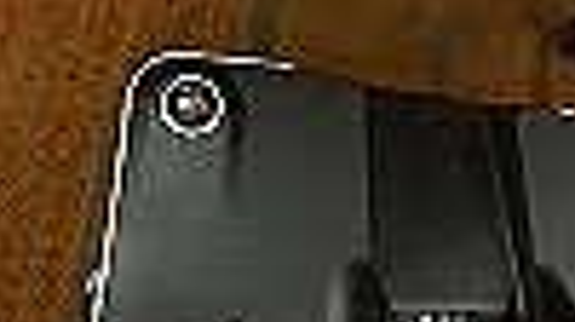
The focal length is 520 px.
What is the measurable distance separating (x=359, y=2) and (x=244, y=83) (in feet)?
1.499

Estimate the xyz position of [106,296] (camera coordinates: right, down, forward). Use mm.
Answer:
(-140, 104, 429)

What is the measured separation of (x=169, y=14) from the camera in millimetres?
768

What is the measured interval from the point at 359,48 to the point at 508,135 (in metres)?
0.345

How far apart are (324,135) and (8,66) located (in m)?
0.463

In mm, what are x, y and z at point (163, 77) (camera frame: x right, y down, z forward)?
(-109, -75, 468)

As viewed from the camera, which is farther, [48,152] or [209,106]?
[48,152]

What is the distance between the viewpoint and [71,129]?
719 millimetres

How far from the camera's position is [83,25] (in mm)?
735

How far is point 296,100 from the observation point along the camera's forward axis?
496 mm

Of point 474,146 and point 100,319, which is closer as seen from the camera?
point 100,319

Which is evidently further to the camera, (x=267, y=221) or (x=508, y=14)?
(x=508, y=14)

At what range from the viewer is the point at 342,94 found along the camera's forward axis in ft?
1.677

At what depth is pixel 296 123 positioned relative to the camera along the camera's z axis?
0.491m

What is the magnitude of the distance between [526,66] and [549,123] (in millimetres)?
436

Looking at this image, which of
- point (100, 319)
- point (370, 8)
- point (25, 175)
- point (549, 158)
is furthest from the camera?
point (370, 8)

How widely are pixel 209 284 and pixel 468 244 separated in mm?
270

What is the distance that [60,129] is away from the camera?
0.714m

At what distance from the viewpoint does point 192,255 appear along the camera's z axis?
0.447 m

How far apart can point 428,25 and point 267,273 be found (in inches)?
24.40

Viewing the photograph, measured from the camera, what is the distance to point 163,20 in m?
0.764

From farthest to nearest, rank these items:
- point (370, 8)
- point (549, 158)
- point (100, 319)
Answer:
point (370, 8) > point (549, 158) > point (100, 319)

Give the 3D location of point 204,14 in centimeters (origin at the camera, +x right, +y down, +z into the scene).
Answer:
(-12.5, -22.1, 78.2)
